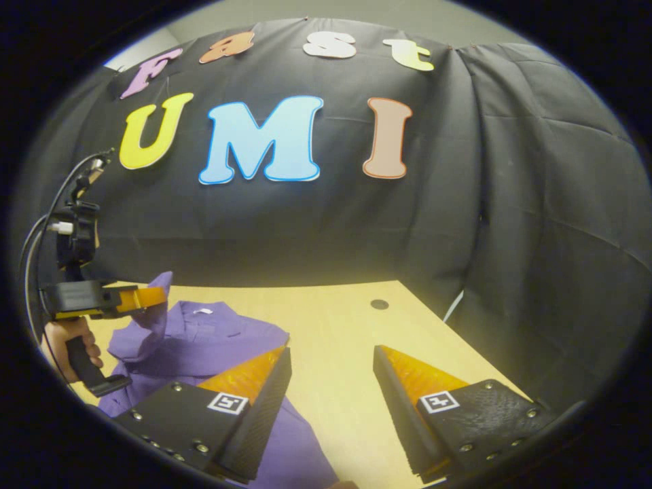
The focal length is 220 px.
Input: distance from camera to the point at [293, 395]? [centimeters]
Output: 28.7 cm
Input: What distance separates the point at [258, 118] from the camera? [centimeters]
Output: 51.9 cm
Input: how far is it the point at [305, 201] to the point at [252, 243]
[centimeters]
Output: 21.2 cm
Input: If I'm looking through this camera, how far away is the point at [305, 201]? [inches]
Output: 24.1 in
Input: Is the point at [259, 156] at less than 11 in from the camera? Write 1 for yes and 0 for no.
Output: 0
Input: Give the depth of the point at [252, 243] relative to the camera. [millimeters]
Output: 627 mm
